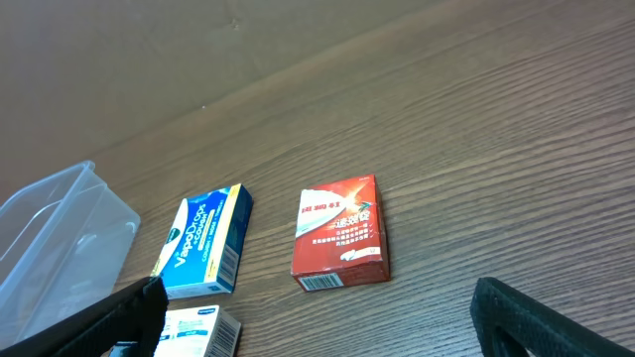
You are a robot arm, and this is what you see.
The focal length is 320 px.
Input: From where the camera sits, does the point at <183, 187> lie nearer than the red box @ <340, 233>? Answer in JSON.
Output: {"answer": false}
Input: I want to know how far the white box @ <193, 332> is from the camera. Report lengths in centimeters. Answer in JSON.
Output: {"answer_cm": 23.2}
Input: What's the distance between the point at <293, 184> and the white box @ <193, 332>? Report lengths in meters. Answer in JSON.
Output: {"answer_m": 0.179}
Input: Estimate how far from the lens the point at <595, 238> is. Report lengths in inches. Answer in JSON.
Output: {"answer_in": 8.2}
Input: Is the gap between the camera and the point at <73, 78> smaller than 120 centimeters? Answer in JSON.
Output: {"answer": true}
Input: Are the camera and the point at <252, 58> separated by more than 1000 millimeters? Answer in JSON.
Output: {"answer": false}
